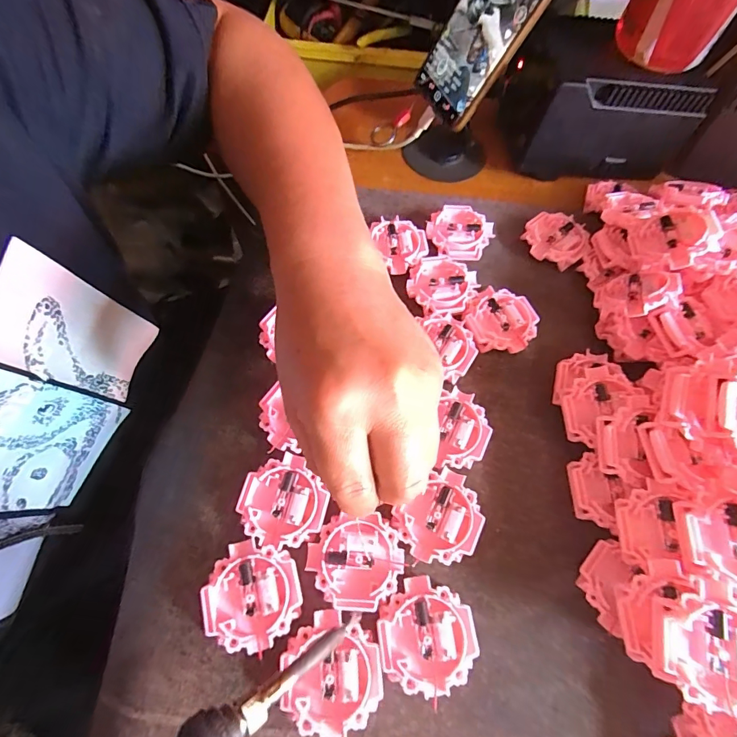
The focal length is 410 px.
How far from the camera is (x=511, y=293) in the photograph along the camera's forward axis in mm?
322

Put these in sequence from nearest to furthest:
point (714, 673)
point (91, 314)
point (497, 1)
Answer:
point (714, 673)
point (91, 314)
point (497, 1)

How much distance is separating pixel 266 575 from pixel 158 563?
7.3 cm

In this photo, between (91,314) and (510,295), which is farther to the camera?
(510,295)

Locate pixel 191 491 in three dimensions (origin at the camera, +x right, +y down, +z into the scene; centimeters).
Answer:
(-11.4, 7.9, 26.8)

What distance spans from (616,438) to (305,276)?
0.208 m

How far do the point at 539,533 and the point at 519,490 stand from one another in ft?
0.090

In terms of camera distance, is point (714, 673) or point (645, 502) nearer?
point (714, 673)

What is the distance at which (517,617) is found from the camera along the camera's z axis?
0.242 metres

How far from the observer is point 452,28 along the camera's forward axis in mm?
335

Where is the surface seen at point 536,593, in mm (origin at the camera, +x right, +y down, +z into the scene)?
(101, 135, 248)

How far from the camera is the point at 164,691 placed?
221 mm

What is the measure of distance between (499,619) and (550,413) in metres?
0.138

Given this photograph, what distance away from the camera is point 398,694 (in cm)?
22.5

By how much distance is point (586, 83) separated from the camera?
12.90 inches

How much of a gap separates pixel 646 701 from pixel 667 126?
0.427 m

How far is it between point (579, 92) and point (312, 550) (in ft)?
1.297

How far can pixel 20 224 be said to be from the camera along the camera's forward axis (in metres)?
0.210

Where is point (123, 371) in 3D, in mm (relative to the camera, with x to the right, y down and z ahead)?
(-179, 2, 301)

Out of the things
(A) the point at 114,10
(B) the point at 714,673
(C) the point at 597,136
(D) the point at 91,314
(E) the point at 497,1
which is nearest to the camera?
(B) the point at 714,673

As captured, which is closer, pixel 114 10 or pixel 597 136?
pixel 114 10

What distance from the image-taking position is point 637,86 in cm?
33.1

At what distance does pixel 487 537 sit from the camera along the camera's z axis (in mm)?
259
